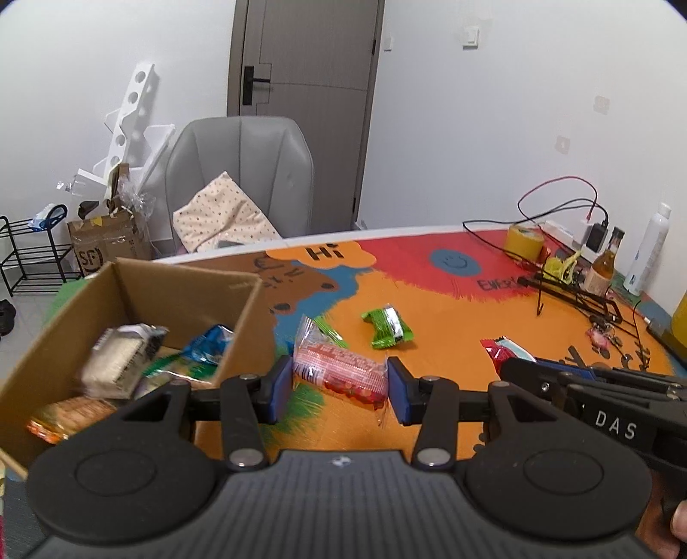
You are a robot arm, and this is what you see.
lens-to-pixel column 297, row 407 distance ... 26.4cm.
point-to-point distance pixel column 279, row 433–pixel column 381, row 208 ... 178.6cm.
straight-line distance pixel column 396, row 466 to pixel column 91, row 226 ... 177.7cm.
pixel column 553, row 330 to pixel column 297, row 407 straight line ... 37.1cm.
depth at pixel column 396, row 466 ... 5.6cm.
